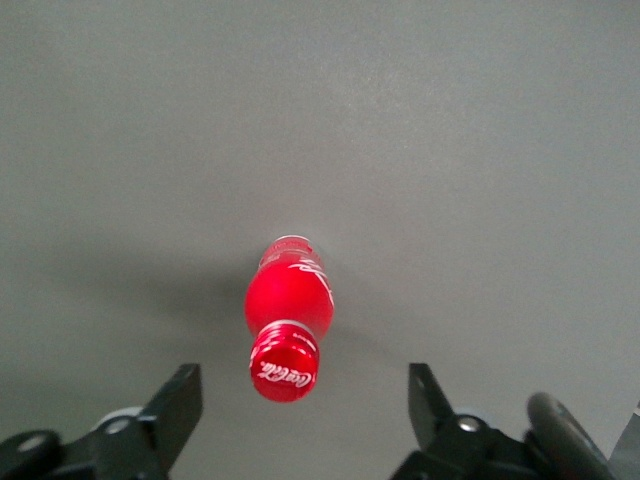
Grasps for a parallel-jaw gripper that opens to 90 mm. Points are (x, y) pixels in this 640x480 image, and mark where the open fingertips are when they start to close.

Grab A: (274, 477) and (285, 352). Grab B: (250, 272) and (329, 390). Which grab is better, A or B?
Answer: B

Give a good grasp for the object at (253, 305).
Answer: [[239, 291], [338, 369]]

